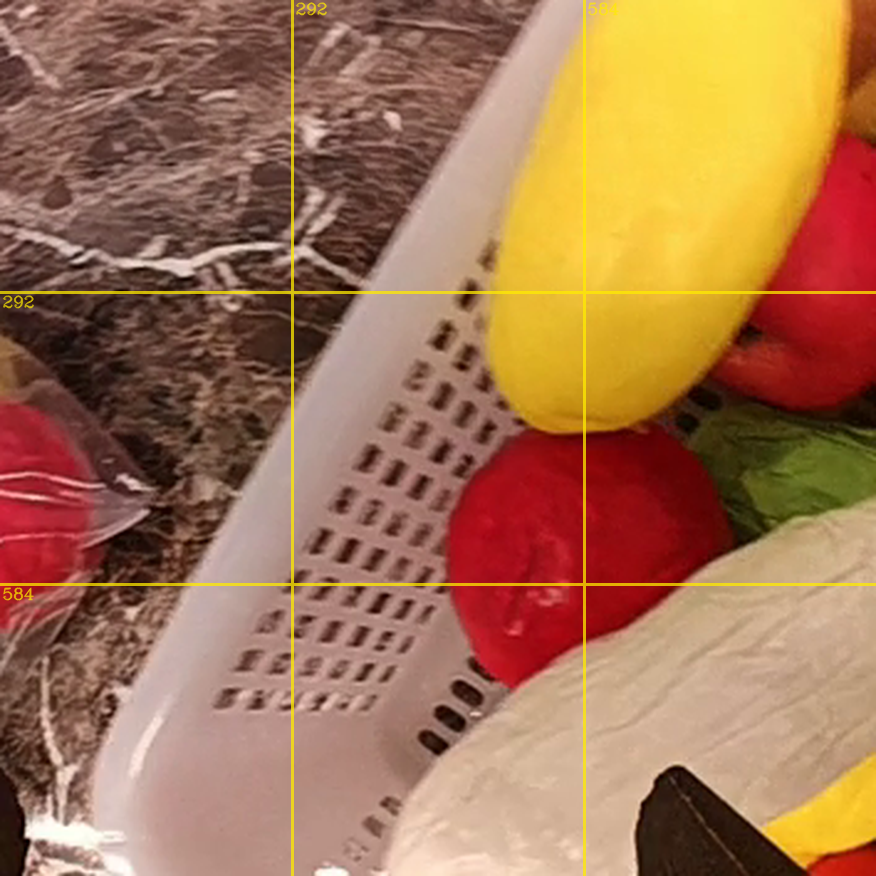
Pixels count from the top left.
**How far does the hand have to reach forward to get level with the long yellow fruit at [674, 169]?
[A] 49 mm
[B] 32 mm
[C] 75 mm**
[C]

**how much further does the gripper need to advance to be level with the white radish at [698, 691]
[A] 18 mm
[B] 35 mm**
[B]

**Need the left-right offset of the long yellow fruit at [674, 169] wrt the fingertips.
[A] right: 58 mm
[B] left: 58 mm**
[A]

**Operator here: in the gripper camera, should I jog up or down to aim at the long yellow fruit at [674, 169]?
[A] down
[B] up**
[B]

